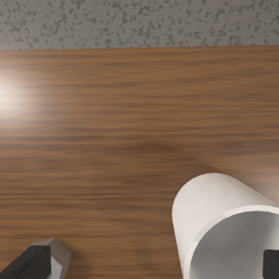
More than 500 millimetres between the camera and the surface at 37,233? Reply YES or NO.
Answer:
NO
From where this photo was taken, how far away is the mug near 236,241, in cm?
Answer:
Around 18.8 centimetres.
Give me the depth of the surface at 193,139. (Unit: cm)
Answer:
Somewhere near 19.2 centimetres.
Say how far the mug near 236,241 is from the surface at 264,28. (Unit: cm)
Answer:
Best guess: 19.0 centimetres.
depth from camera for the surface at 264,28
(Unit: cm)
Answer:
Around 18.3 centimetres.
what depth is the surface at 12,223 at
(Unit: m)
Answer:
About 0.209 metres from the camera.
